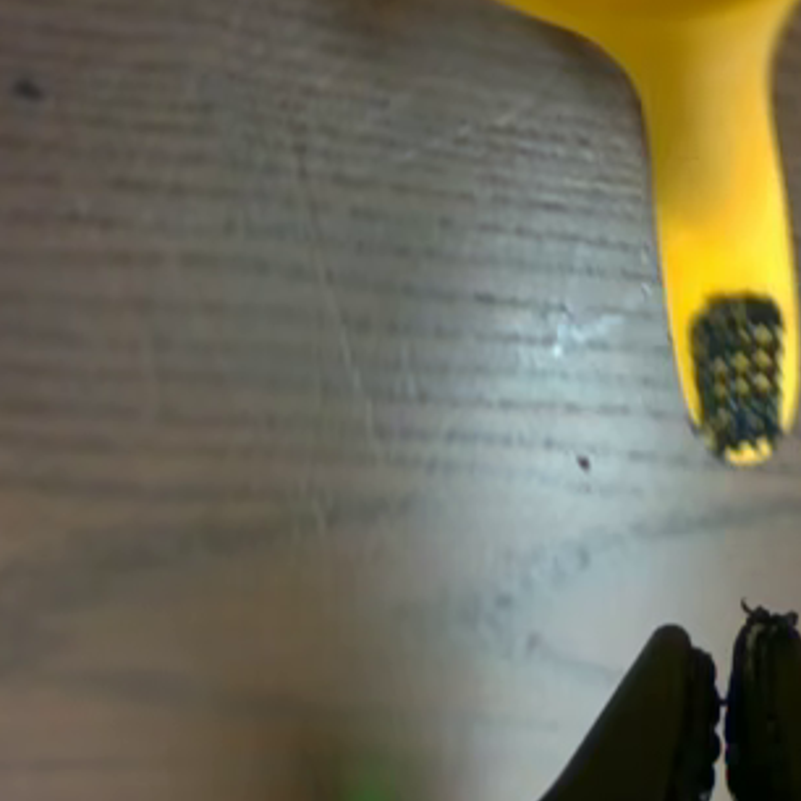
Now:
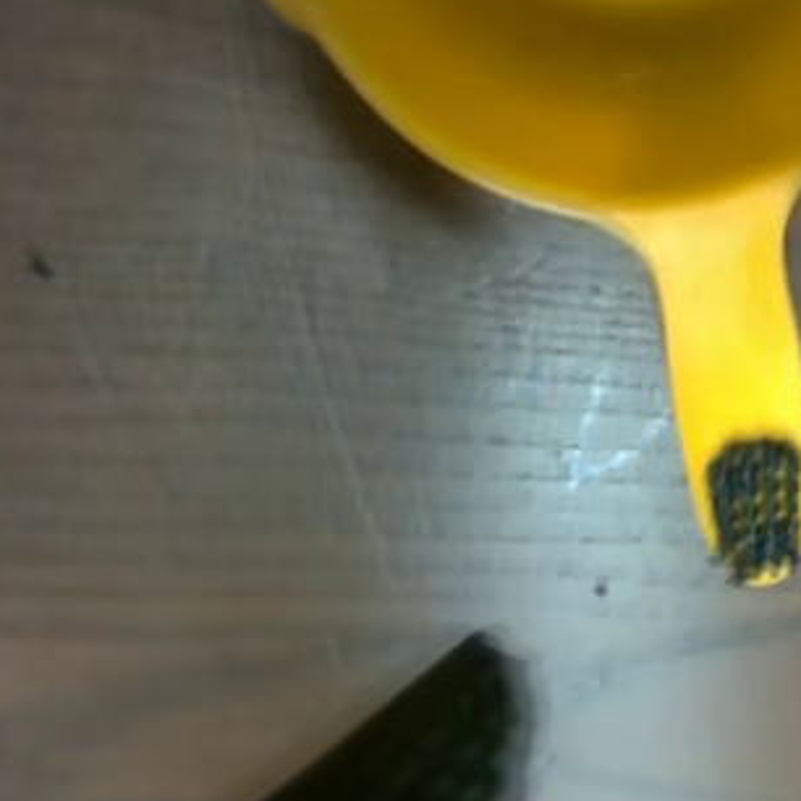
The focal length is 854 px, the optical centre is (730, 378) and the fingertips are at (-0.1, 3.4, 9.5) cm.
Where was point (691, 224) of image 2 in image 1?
[678, 47]
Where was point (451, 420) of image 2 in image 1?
[439, 275]
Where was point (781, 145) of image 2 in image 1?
out of view
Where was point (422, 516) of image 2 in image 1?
[409, 379]
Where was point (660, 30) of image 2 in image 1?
out of view
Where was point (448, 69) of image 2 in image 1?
out of view
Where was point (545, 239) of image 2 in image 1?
[535, 84]
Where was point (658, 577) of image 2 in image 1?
[640, 452]
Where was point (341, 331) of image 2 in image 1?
[330, 174]
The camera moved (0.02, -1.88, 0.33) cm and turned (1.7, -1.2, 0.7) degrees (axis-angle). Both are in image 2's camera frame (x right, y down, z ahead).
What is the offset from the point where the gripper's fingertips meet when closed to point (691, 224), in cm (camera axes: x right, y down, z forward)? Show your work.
Match in image 1: (678, 47)
Lens distortion: small
Without the rotation = (678, 47) rotated by (-1.7, 1.2, -0.7) degrees = (693, 77)
Parallax in y = 77 - 224 = -147 px
Pixels from centre = 77 - 378 = -301 px
Depth = (focal length * move down - pixels from centre * move ahead) / parallax = (854 * (-1.88) - (-301) * 0.33) / (-147) = (-1605.52 - (-99.33)) / (-147) = -1506.19 / (-147) = 10.2 cm
Right of the camera = (x - centre x) * depth / focal length = (691 - 730) * 10.2 / 854 = -0.5 cm
Down from the camera = (y - centre y) * depth / focal length = (224 - 378) * 10.2 / 854 = -1.8 cm
Offset = (right, down, depth) - fingertips = (-0.5, -1.8, 10.2) - (-0.1, 3.4, 9.5) = (-0.4, -5.2, 0.7) cm
If I closed now, would that point be between the fingertips? no
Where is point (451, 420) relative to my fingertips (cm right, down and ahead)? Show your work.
Match in image 1: (439, 275)
Lens distortion: small
Without the rotation = (439, 275) rotated by (-1.7, 1.2, -0.7) degrees = (459, 305)
Parallax in y = 305 - 420 = -115 px
Pixels from centre = 305 - 378 = -73 px
Depth = (focal length * move down - pixels from centre * move ahead) / parallax = (854 * (-1.88) - (-73) * 0.33) / (-115) = (-1605.52 - (-24.09)) / (-115) = -1581.43 / (-115) = 13.8 cm
Right of the camera = (x - centre x) * depth / focal length = (451 - 730) * 13.8 / 854 = -4.5 cm
Down from the camera = (y - centre y) * depth / focal length = (420 - 378) * 13.8 / 854 = 0.7 cm
Offset = (right, down, depth) - fingertips = (-4.5, 0.7, 13.8) - (-0.1, 3.4, 9.5) = (-4.4, -2.7, 4.3) cm
If I closed now, would that point be between the fingertips? no
